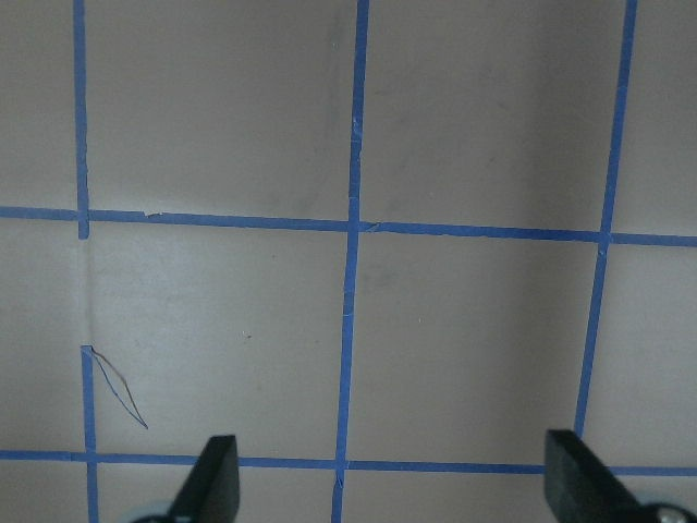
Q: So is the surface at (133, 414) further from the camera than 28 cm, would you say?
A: Yes.
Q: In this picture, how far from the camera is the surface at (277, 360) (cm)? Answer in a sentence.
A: The estimated depth of the surface at (277, 360) from the camera is 49.0 cm.
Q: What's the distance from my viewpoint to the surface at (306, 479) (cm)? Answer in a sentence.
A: As far as I can tell, the surface at (306, 479) is 51.2 cm from the camera.
